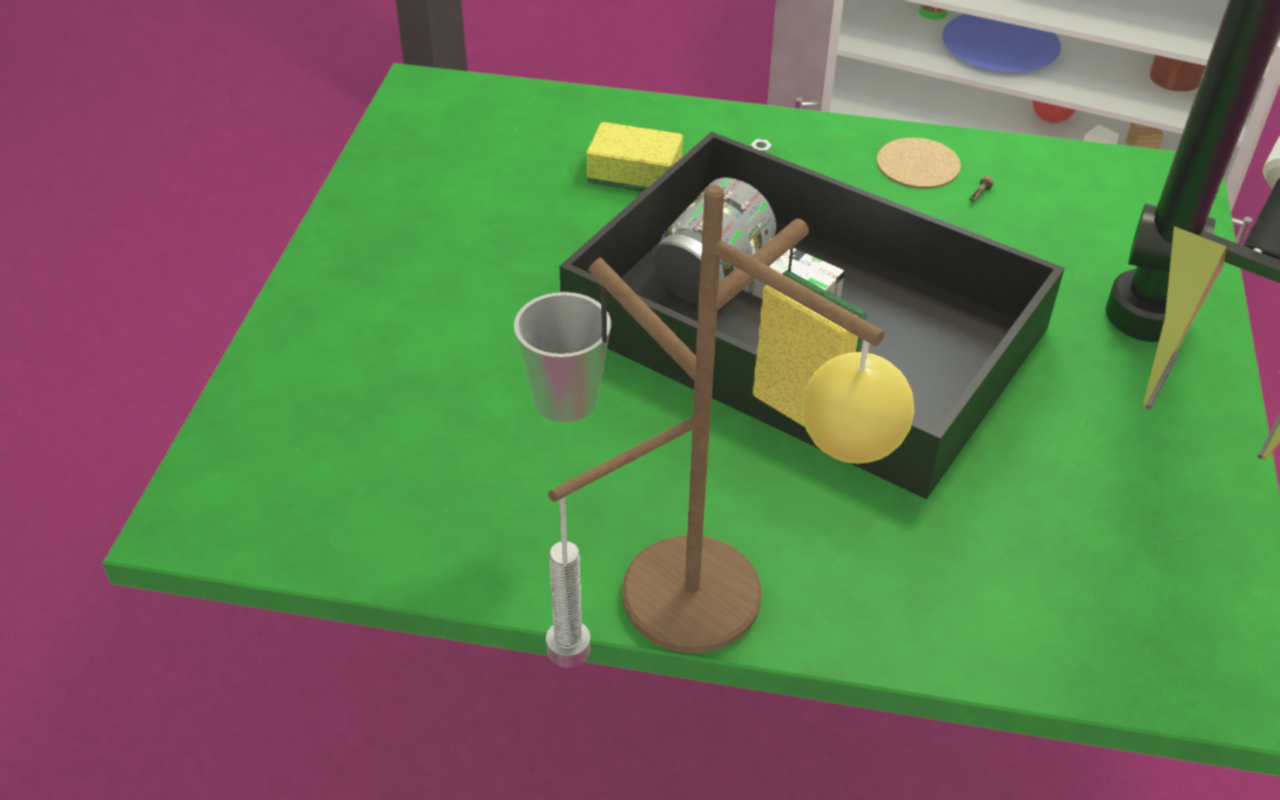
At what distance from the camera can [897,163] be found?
1.524m

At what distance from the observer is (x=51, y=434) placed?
2240 mm

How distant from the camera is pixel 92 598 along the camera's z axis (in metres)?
2.014

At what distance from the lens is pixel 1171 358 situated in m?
0.781

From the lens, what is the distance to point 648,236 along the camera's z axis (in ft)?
4.595

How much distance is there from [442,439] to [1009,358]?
1.645 ft

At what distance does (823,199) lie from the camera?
139.9cm

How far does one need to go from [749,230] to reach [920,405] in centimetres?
23.1

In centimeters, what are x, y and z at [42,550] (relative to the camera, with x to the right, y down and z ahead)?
(-87.4, 22.0, 207.5)

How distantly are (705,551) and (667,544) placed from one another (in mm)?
31

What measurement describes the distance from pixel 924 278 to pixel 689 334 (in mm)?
283

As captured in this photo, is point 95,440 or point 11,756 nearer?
point 11,756

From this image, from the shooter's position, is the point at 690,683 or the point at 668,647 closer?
the point at 668,647

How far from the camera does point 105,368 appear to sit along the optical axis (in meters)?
2.347

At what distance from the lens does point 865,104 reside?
2664 millimetres

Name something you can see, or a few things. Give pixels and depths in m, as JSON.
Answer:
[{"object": "bolt", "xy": [984, 185], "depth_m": 1.488}, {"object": "ball", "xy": [858, 408], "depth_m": 0.821}]

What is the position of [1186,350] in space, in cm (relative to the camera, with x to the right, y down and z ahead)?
(51.1, -4.6, 132.5)
